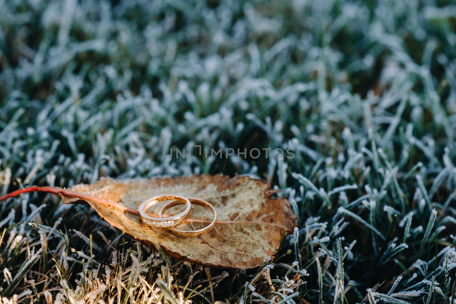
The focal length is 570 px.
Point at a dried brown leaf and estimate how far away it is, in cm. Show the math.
Location: (231, 229)
Edge pixels: (62, 196), (291, 229)
Size in the image = sqrt((291 - 62)^2 + (229 - 196)^2) = 231 px
Real size: about 8.3 cm
Distance = focal length * real size / size in the image = 570 * 8.3 / 231 = 20.5 cm
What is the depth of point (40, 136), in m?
0.259
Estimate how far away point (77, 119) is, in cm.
27.1
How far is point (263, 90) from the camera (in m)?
0.289
